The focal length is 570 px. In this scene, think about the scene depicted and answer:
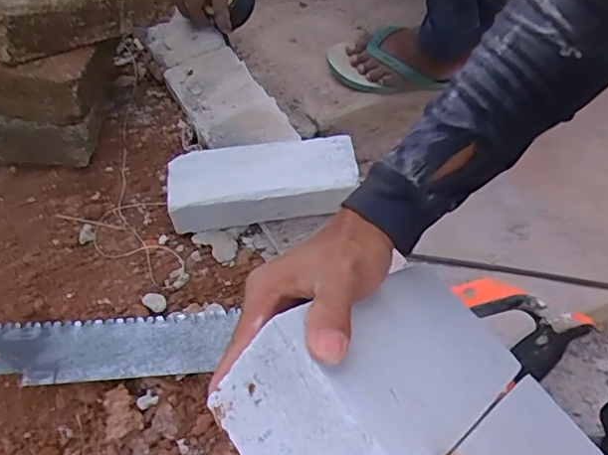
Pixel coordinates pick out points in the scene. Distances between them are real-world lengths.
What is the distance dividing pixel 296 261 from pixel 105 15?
16.55 inches

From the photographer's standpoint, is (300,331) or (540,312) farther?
(540,312)

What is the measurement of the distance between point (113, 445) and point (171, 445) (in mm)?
55

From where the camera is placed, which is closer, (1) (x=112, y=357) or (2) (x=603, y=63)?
(2) (x=603, y=63)

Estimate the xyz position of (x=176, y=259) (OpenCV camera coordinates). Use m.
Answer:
(-0.134, 0.034, 0.597)

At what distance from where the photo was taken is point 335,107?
933 mm

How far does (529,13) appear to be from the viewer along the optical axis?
350mm

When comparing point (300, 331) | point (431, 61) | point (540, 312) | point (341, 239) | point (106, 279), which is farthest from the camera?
point (431, 61)

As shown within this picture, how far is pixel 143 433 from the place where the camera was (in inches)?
19.58

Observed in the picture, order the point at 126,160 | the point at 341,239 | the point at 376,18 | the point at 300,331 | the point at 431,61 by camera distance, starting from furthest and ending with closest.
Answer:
1. the point at 376,18
2. the point at 431,61
3. the point at 126,160
4. the point at 341,239
5. the point at 300,331

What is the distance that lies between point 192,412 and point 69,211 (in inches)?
10.77

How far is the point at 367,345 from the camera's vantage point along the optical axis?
1.005ft

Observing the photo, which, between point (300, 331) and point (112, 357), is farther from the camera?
point (112, 357)

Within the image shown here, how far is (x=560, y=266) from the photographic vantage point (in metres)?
0.875

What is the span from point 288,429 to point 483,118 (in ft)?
0.712

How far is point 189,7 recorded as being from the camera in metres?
0.771

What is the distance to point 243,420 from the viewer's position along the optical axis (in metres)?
0.296

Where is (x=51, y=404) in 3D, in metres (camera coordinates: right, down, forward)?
(-0.250, 0.176, 0.557)

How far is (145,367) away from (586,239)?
0.719 m

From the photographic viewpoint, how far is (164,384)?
1.689ft

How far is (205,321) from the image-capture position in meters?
0.543

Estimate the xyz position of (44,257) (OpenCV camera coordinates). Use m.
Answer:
(-0.277, 0.032, 0.602)

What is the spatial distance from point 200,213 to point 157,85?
0.933 feet
